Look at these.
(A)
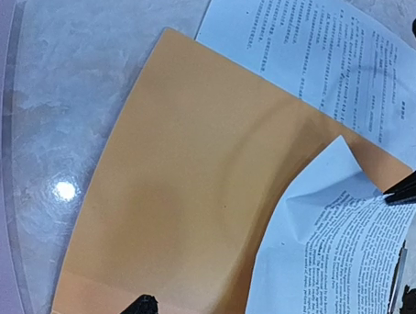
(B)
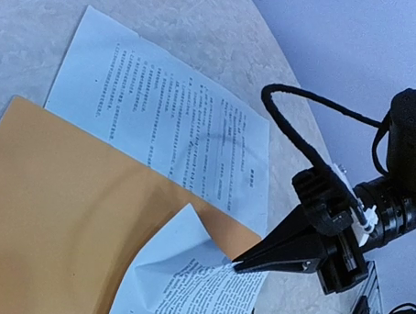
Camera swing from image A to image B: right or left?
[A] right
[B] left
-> [A]
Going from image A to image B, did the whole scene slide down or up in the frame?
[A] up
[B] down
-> [B]
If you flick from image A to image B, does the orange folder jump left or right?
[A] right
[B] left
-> [B]
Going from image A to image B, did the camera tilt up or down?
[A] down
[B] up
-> [B]
